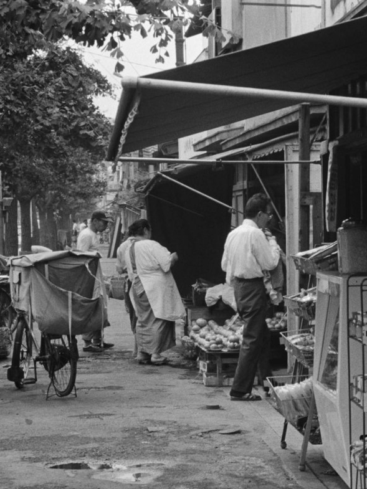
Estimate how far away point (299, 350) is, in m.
8.672
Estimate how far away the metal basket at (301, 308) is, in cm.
865.6
